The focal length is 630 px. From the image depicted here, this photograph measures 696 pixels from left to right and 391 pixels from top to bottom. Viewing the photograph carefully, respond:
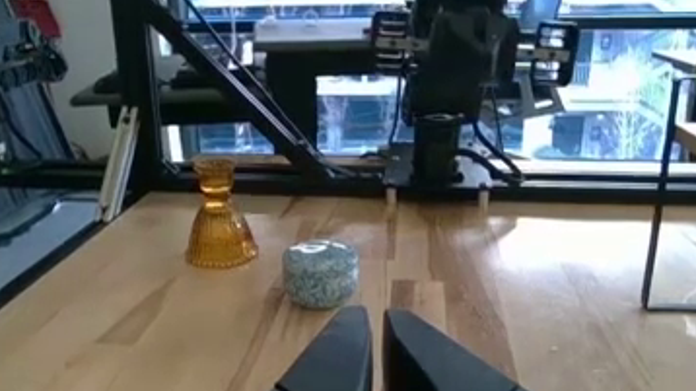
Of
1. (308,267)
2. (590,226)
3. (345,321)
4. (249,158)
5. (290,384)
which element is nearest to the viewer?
(290,384)

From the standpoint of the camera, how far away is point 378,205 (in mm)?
736

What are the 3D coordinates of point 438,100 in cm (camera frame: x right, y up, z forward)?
(10.0, 10.5, 71.0)

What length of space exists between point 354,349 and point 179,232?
604mm

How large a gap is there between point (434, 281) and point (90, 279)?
0.306 metres

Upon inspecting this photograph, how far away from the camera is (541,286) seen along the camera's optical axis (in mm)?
540

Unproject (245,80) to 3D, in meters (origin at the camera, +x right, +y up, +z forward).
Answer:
(-0.129, 0.143, 0.795)

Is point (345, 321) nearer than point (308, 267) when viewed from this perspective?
Yes

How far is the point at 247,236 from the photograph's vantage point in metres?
0.603

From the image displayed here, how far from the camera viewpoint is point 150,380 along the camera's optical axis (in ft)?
1.329

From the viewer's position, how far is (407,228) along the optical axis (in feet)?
2.194

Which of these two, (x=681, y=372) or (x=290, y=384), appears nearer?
(x=290, y=384)

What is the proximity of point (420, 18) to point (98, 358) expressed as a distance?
1.350 feet

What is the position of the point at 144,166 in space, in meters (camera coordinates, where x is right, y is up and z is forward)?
(-0.256, 0.036, 0.786)

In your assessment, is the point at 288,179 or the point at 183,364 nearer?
the point at 183,364

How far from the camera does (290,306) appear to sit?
1.654 feet

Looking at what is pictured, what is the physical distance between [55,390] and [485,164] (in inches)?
21.76

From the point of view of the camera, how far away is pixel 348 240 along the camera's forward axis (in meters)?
0.641

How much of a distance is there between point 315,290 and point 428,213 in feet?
0.840

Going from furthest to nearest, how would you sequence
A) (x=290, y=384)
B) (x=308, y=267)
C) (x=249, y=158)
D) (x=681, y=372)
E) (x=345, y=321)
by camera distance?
1. (x=249, y=158)
2. (x=308, y=267)
3. (x=681, y=372)
4. (x=345, y=321)
5. (x=290, y=384)

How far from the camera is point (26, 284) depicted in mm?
543

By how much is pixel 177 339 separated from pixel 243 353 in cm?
5.5

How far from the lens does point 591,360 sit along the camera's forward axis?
43.2 centimetres
